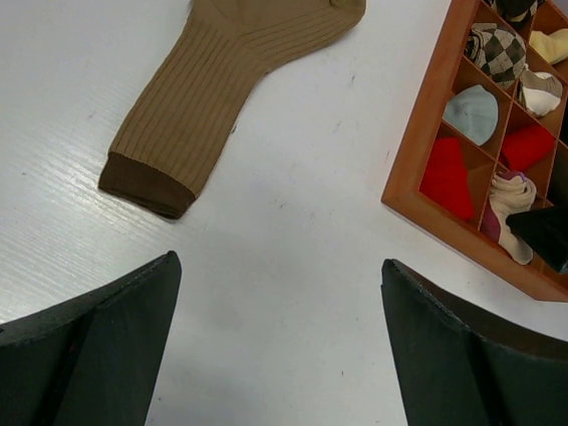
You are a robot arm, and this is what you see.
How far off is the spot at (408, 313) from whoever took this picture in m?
Approx. 0.112 m.

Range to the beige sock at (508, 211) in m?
Approx. 0.391 m.

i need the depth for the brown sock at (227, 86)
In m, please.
Approx. 0.346 m.

